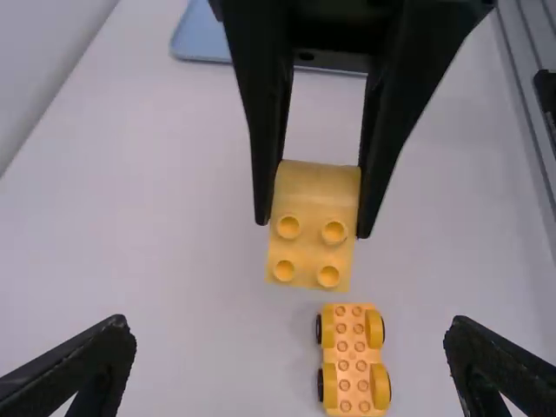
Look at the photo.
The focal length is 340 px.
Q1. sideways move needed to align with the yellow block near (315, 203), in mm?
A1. 10 mm right

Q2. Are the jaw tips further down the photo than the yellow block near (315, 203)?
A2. yes

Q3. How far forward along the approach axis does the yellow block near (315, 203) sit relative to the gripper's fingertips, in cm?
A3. 4.2 cm

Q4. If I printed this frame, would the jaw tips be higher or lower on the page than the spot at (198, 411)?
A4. higher

